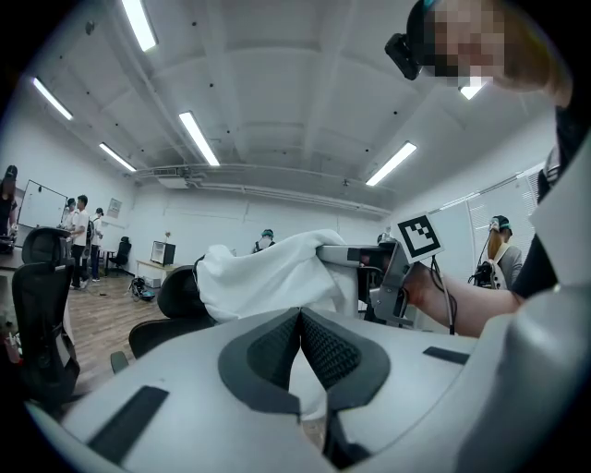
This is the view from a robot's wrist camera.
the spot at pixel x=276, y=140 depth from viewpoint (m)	2.850
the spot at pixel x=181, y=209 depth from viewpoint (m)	3.424
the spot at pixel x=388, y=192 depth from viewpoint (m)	3.641
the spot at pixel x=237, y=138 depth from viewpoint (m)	2.685
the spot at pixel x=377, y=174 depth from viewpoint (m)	2.309
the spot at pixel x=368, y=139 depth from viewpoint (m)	2.451
